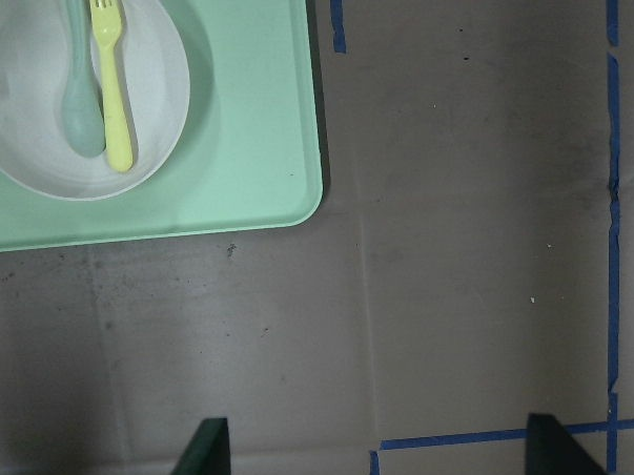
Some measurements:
(1) If the image were mirrored left to right before planning, on which side, right or left, would the plate @ x=38, y=160 appear?
Solution: right
(2) Is a leftward sweep from the image centre the one that risks meeting the fork @ x=106, y=15?
Solution: yes
